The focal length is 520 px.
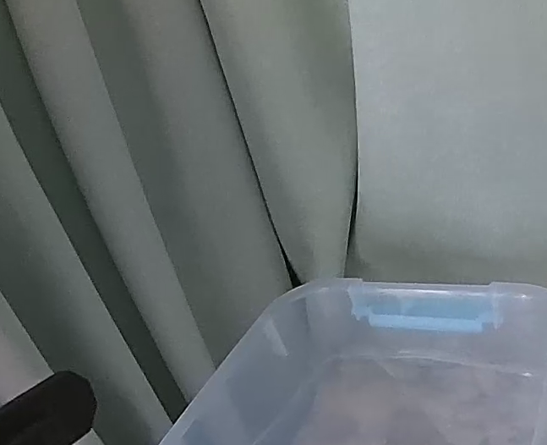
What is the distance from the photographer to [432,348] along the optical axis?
13.45 inches

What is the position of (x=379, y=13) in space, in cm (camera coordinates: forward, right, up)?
(30.0, 5.9, 13.3)

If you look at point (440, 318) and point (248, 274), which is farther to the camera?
point (248, 274)

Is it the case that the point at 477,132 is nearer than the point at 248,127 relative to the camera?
Yes

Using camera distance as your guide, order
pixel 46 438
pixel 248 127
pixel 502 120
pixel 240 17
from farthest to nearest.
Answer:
pixel 248 127 → pixel 240 17 → pixel 502 120 → pixel 46 438

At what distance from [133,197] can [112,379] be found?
0.130 meters

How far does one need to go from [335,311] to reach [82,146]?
218 mm

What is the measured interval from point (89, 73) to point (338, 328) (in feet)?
0.852

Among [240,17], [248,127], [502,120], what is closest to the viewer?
[502,120]

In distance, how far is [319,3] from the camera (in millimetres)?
357

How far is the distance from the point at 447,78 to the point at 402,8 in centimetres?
5.3

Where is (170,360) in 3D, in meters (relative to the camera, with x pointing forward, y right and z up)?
(0.406, -0.085, -0.108)

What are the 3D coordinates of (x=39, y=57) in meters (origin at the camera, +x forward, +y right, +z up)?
(0.325, -0.160, 0.125)

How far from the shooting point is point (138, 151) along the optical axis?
1.289ft

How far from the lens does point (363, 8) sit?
30.3 cm

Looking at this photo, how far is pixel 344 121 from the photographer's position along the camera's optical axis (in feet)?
1.265

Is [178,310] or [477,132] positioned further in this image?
[178,310]

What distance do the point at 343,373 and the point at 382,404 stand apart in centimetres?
10.1

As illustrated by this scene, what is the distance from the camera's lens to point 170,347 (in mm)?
400

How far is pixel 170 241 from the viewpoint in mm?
417

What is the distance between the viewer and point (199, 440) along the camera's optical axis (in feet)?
0.958

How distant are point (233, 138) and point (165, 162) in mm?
59

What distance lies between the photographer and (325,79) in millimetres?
379
